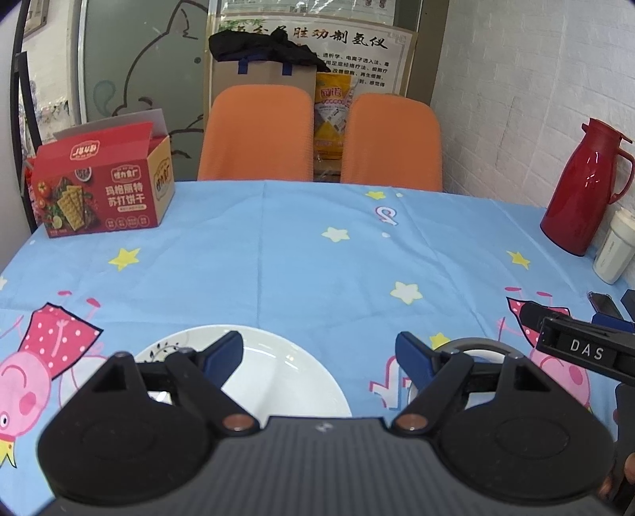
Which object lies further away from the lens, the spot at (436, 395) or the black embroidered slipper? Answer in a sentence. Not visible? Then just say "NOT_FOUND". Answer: NOT_FOUND
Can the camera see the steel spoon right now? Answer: No
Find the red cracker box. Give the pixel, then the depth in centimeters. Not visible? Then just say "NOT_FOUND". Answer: (103, 187), 31.4 centimeters
